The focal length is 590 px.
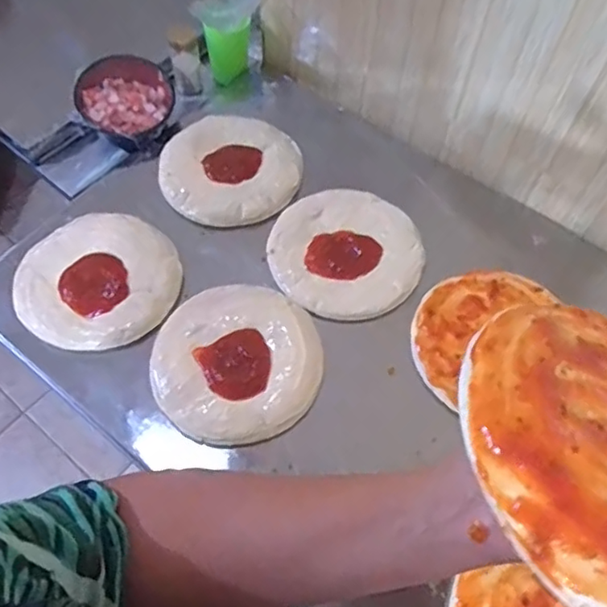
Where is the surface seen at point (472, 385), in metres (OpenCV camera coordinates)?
(0.091, 0.044, 0.317)

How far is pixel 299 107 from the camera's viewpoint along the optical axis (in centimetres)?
99.7

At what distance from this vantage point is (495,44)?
28.79 inches

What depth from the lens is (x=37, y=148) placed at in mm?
906

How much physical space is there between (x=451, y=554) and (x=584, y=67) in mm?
596

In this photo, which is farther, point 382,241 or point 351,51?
point 351,51

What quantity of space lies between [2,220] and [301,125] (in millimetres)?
1190

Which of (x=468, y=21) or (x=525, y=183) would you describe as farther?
(x=525, y=183)

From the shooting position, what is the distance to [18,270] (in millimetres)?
754

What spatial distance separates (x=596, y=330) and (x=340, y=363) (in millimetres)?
514

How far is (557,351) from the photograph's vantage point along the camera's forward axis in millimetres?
337

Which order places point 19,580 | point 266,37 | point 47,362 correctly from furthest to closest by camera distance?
point 266,37 > point 47,362 > point 19,580

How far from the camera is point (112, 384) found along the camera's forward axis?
701mm

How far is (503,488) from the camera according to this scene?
0.944ft

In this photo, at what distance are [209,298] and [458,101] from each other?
1.465ft

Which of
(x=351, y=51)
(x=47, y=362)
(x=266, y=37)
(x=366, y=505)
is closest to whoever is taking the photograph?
(x=366, y=505)

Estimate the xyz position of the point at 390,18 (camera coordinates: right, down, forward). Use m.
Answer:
(0.120, -0.392, 0.807)

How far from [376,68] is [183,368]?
53.2 centimetres

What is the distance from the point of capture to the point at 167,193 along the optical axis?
856 millimetres

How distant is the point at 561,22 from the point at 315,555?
0.625 m

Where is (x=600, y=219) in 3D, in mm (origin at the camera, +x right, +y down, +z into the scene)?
(402, -114, 796)

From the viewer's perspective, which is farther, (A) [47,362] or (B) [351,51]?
(B) [351,51]

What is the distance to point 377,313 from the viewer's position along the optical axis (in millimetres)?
758
